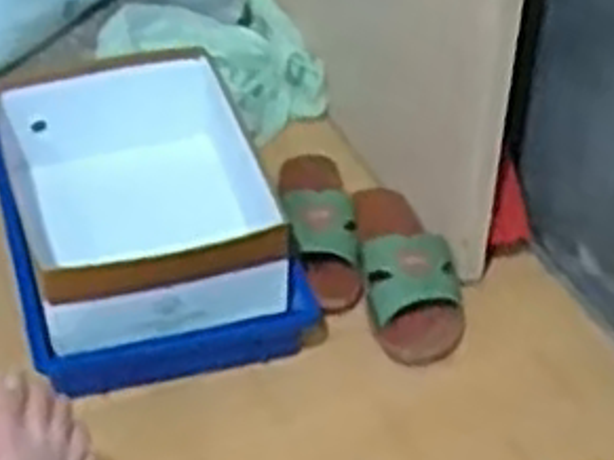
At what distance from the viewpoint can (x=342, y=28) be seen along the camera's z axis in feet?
4.57

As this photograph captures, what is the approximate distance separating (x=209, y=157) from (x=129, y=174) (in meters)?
0.08

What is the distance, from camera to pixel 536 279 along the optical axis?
126.4cm

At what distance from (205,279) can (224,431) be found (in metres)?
0.13

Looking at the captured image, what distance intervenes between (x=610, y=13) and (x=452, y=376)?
344 millimetres

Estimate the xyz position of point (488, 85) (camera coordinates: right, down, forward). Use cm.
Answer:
(15.4, -12.3, 109.2)

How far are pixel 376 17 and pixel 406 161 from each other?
0.17 m

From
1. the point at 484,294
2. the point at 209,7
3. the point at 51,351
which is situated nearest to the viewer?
the point at 51,351

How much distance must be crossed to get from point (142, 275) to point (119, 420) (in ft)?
0.41

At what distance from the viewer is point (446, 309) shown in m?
1.18

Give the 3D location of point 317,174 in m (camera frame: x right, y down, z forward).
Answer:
(0.012, -0.062, 1.423)

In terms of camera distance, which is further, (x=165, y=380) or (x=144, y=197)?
(x=144, y=197)

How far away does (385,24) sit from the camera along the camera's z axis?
1.36 metres

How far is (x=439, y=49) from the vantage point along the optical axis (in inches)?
48.88

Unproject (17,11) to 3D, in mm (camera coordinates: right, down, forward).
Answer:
(-321, -243, 1446)

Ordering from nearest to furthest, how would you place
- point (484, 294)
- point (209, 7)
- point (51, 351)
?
point (51, 351) < point (484, 294) < point (209, 7)

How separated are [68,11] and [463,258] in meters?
0.57

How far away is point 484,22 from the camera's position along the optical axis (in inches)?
42.14

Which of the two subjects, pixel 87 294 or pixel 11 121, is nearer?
pixel 87 294

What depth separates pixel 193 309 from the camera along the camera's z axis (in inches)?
44.45

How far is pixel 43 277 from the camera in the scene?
1077 millimetres

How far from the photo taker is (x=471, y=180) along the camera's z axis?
1.17m

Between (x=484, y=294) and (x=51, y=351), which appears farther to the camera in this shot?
(x=484, y=294)
